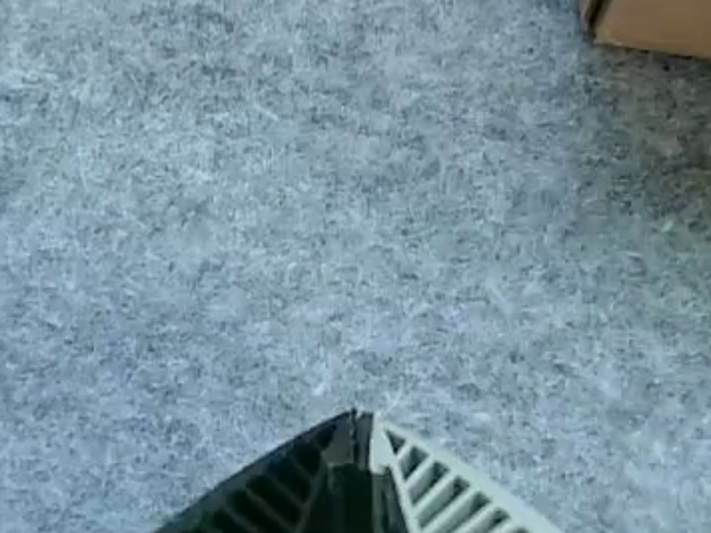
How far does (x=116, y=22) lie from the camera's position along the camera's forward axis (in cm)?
16.5

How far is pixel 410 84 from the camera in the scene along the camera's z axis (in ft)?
0.532

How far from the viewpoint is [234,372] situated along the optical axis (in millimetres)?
152

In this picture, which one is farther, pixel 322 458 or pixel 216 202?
pixel 216 202

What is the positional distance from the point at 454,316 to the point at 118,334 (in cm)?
5.7

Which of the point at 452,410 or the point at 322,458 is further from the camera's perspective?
the point at 452,410

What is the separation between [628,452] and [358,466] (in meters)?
0.056

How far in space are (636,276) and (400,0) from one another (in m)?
0.065

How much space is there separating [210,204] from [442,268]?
0.042 m

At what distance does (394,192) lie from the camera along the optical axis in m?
0.158

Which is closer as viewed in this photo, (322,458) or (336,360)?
(322,458)

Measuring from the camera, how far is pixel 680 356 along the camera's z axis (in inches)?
5.98

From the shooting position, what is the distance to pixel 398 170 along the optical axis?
0.522ft

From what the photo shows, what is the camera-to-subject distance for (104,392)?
0.152 m

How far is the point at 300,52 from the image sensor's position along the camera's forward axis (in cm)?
16.3

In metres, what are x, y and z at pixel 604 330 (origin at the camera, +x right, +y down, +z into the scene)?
(0.042, 0.011, 0.153)

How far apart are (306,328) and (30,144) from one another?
0.058 meters

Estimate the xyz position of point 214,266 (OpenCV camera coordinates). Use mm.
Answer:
(-24, 0, 156)

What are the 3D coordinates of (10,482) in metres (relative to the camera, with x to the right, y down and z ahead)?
(-0.056, 0.035, 0.149)

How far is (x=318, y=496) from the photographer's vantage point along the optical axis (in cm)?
11.0

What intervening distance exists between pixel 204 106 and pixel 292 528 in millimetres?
84
